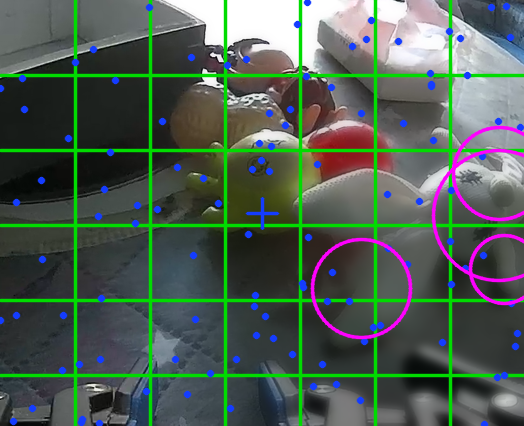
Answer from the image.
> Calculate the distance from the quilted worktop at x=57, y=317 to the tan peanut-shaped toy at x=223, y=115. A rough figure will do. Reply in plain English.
A straight line from the quilted worktop at x=57, y=317 to the tan peanut-shaped toy at x=223, y=115 would be 144 millimetres long.
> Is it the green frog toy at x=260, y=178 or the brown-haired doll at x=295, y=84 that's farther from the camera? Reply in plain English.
Comparing how far the green frog toy at x=260, y=178 and the brown-haired doll at x=295, y=84 are from the camera, the farther is the brown-haired doll.
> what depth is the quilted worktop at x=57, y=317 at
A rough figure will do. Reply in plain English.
The depth of the quilted worktop at x=57, y=317 is 183 millimetres.
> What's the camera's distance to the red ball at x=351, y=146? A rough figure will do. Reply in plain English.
The photo places the red ball at x=351, y=146 at a depth of 234 millimetres.
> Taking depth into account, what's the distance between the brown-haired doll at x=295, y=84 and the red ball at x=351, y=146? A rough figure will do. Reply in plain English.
The distance from the brown-haired doll at x=295, y=84 to the red ball at x=351, y=146 is 68 millimetres.
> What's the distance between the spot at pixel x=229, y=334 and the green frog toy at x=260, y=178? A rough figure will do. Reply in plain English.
Measured point to point, the spot at pixel x=229, y=334 and the green frog toy at x=260, y=178 are 69 millimetres apart.
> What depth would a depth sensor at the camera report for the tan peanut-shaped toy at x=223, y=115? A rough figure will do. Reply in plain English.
The distance between the lens and the tan peanut-shaped toy at x=223, y=115 is 263 millimetres.
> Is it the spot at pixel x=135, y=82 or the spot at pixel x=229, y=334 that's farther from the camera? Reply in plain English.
Looking at the spot at pixel x=135, y=82 and the spot at pixel x=229, y=334, the one further back is the spot at pixel x=135, y=82.
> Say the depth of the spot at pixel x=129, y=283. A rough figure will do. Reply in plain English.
The camera's distance to the spot at pixel x=129, y=283 comes out to 204 millimetres.
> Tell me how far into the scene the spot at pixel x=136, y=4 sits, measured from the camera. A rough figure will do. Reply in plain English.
The estimated depth of the spot at pixel x=136, y=4 from the camera is 325 millimetres.
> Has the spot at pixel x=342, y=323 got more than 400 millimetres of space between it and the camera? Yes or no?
no
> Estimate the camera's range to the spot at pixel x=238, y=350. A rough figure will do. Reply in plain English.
The spot at pixel x=238, y=350 appears at a camera distance of 187 millimetres.
